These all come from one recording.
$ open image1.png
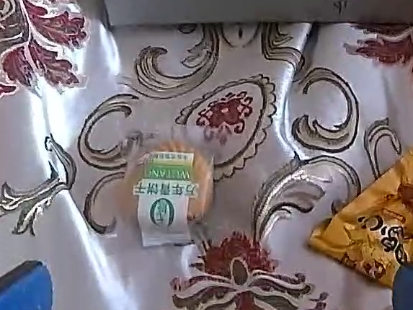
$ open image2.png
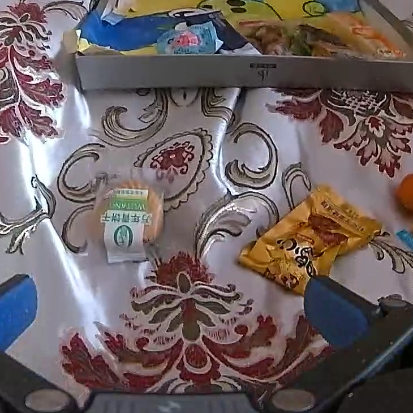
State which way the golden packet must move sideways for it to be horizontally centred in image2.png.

left

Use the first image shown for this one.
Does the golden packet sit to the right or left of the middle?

right

